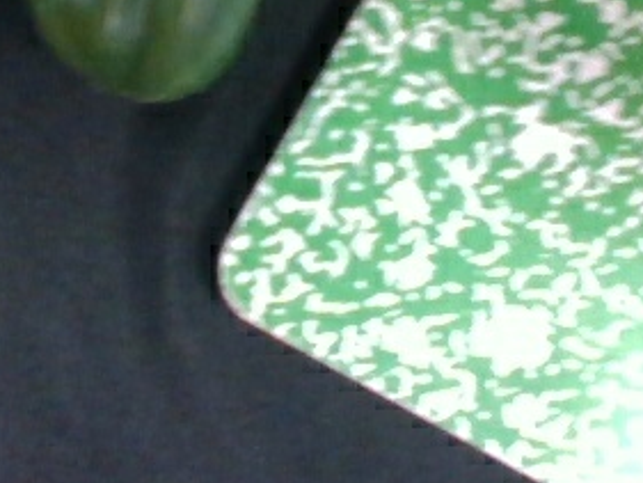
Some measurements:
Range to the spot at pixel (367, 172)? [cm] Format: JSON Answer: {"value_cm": 23.4}
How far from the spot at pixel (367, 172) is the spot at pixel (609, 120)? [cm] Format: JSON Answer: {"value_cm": 4.2}
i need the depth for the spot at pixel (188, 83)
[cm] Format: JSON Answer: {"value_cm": 21.8}
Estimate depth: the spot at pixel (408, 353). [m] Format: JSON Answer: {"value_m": 0.235}
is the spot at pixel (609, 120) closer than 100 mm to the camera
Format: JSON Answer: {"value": false}
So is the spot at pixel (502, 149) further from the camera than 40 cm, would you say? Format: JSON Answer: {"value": false}
